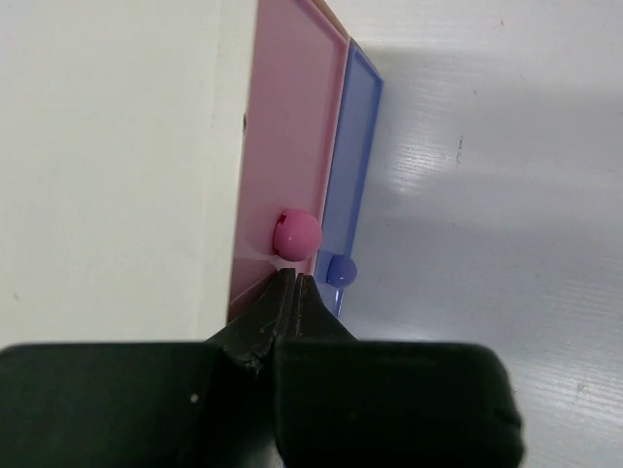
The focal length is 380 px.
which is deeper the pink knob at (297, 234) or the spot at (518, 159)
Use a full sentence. Of the pink knob at (297, 234) and the spot at (518, 159), the one farther from the camera is the spot at (518, 159).
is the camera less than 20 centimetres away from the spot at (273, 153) Yes
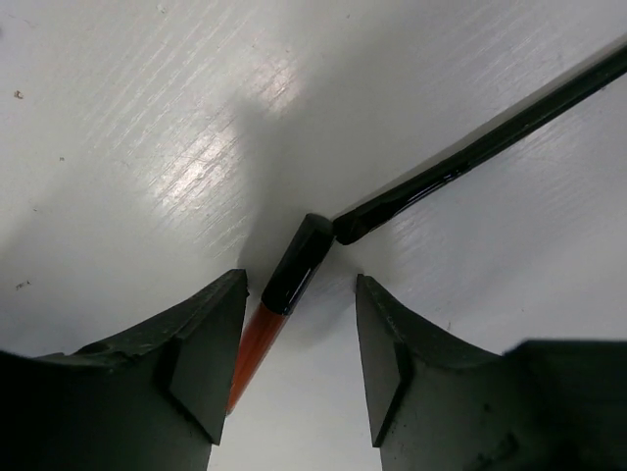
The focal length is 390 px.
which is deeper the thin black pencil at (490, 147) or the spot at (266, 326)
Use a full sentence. Of the thin black pencil at (490, 147) and the spot at (266, 326), the one farther from the camera is the spot at (266, 326).
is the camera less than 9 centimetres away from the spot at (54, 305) No
